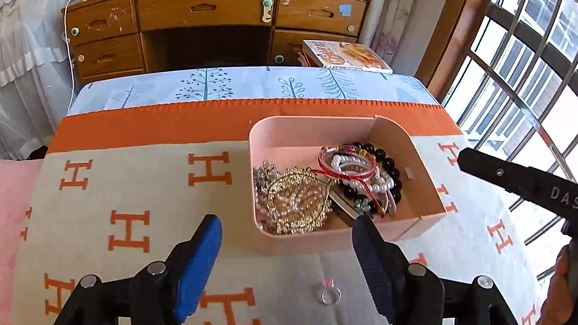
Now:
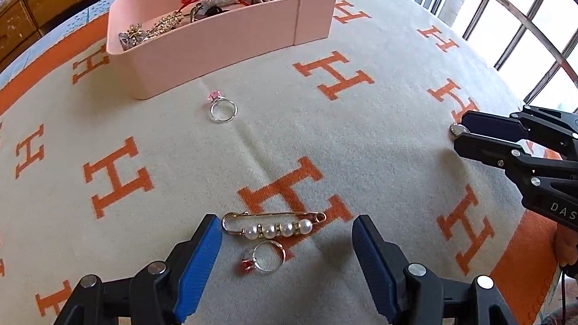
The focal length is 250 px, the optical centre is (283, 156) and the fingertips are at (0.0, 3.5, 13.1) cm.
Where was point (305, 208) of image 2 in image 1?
out of view
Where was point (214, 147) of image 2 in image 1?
[315, 321]
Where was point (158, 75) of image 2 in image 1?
[287, 248]
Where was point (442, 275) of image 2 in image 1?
out of view
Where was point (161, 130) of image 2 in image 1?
[278, 293]
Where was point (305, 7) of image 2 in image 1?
[418, 224]
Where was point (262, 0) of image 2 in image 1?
[388, 203]
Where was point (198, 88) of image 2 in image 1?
[315, 266]
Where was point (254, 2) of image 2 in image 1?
[381, 200]
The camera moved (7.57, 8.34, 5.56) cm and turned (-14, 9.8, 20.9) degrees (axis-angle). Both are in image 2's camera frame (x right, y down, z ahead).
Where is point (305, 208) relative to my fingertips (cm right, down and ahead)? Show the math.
Same point in image 1: out of view, so can't triangulate
Estimated depth ≈ 13.2 cm
Right of the camera = (x − centre x) × depth ÷ focal length = (305 − 283) × 13.2 ÷ 250 = 1.2 cm
Down from the camera = (y − centre y) × depth ÷ focal length = (208 − 156) × 13.2 ÷ 250 = 2.7 cm
From the fingertips = (right, down, depth) − fingertips = (1.2, 2.7, 13.2) − (0.0, 3.5, 13.1) = (1.2, -0.8, 0.1) cm
Between the fingers? yes
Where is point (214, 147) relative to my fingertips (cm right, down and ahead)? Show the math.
Same point in image 1: (315, 321)
Lens distortion: too large to triangulate
Estimated depth ≈ 14.7 cm
Right of the camera ≈ -4.2 cm
Down from the camera ≈ -0.6 cm
From the fingertips = (right, down, depth) − fingertips = (-4.2, -0.6, 14.7) − (0.0, 3.5, 13.1) = (-4.2, -4.1, 1.6) cm
Between the fingers? no
